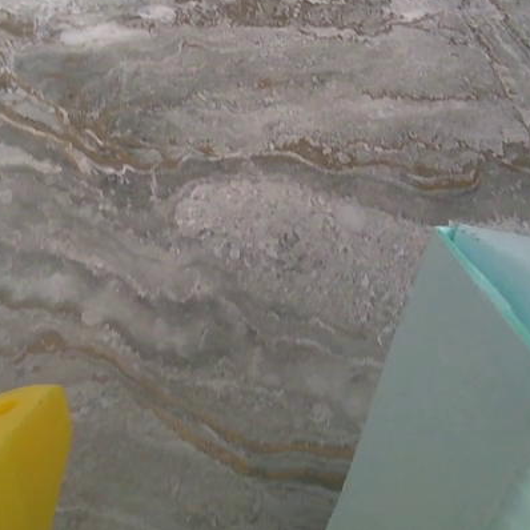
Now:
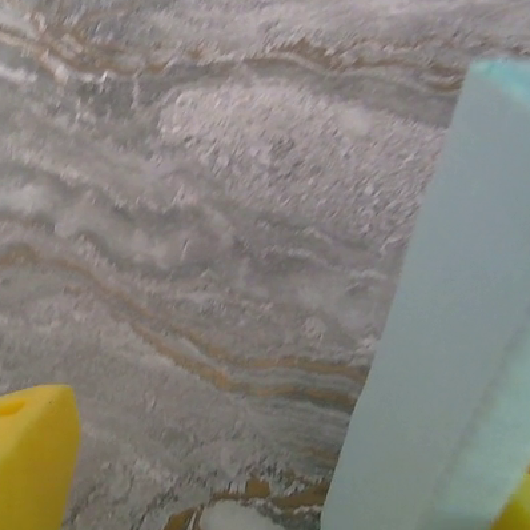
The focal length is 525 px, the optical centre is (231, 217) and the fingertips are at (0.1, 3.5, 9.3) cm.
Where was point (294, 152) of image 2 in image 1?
[299, 246]
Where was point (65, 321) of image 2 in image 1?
[94, 408]
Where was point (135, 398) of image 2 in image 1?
[160, 483]
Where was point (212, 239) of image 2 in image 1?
[227, 328]
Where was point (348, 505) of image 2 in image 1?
out of view
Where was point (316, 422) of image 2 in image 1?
[326, 505]
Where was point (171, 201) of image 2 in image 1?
[188, 291]
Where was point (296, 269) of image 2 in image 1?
[303, 357]
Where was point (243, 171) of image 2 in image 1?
[253, 263]
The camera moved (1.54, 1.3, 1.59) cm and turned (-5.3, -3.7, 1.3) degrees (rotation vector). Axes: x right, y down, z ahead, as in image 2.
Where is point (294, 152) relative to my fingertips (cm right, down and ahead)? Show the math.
Match in image 1: (299, 246)
Lens distortion: small
With the camera's turn undone = (299, 246) rotated by (5.3, 3.7, -1.3) degrees = (334, 195)
Shift in y = 195 - 152 = 43 px
Pixels from centre = 195 - 217 = -22 px
Depth = (focal length * move down - pixels from centre * move ahead) / shift = (525 * 1.3 - (-22) * 1.59) / 43 = (682.5 - (-34.98)) / 43 = 717.48 / 43 = 16.7 cm
Right of the camera = (x - centre x) * depth / focal length = (294 - 231) * 16.7 / 525 = 2.0 cm
Down from the camera = (y - centre y) * depth / focal length = (152 - 217) * 16.7 / 525 = -2.1 cm
From the fingertips = (right, down, depth) - fingertips = (2.0, -2.1, 16.7) - (0.1, 3.5, 9.3) = (1.9, -5.6, 7.4) cm
Between the fingers? no
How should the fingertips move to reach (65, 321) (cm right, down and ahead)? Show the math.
Match in image 1: (94, 408)
Lens distortion: small
With the camera's turn undone = (94, 408) rotated by (5.3, 3.7, -1.3) degrees = (137, 355)
Shift in x = 137 - 65 = 72 px
Pixels from centre = 137 - 231 = -94 px
Depth = (focal length * move right - pixels from centre * move ahead) / shift = (525 * 1.54 - (-94) * 1.59) / 72 = (808.5 - (-149.46)) / 72 = 957.96 / 72 = 13.3 cm
Right of the camera = (x - centre x) * depth / focal length = (65 - 231) * 13.3 / 525 = -4.2 cm
Down from the camera = (y - centre y) * depth / focal length = (321 - 217) * 13.3 / 525 = 2.6 cm
From the fingertips = (right, down, depth) - fingertips = (-4.2, 2.6, 13.3) - (0.1, 3.5, 9.3) = (-4.3, -0.9, 4.0) cm
Between the fingers? no
